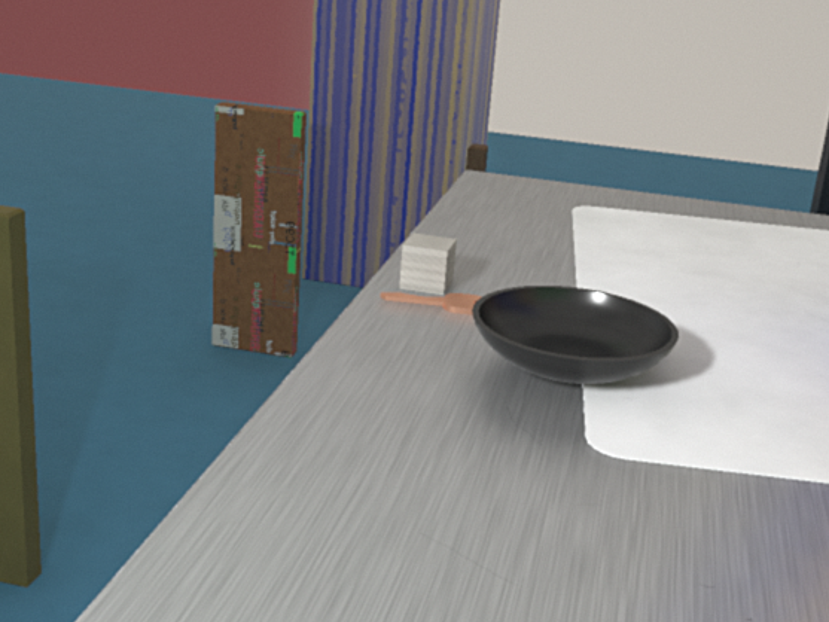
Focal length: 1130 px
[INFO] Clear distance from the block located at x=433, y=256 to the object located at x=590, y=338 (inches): 2 in
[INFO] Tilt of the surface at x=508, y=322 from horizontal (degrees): 42°
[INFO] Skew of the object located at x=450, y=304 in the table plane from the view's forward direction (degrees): 86°
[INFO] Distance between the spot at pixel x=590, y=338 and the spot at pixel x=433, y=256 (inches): 4 in
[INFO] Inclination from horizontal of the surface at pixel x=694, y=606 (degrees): 0°
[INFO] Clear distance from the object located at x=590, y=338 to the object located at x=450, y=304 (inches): 1 in
